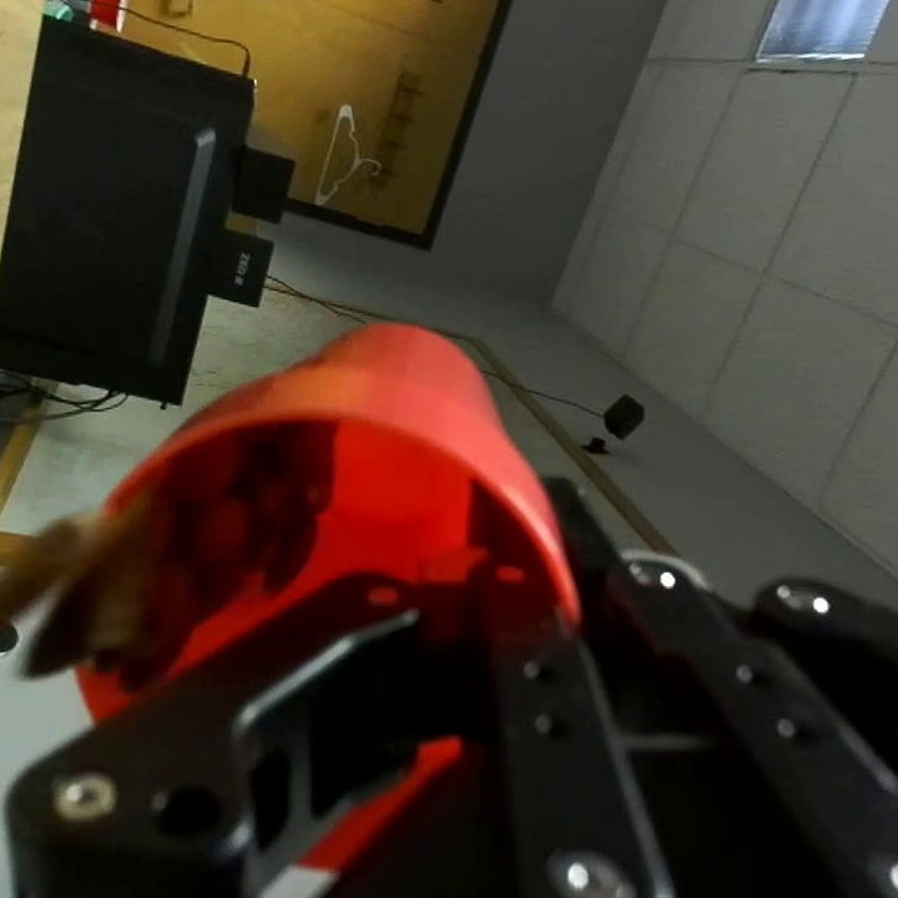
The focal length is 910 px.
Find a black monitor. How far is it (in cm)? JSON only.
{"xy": [111, 211], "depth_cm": 90.6}
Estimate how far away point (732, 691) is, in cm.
9.4
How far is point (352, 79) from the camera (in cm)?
285.8
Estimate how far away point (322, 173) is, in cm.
294.9
